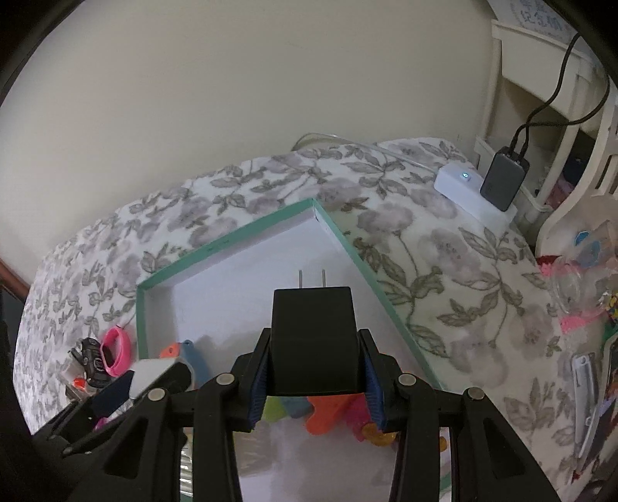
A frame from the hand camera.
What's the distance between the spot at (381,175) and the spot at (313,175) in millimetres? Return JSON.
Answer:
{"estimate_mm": 93}
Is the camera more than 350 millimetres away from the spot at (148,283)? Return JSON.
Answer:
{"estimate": false}
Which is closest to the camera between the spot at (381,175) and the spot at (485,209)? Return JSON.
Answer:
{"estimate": "spot at (485,209)"}
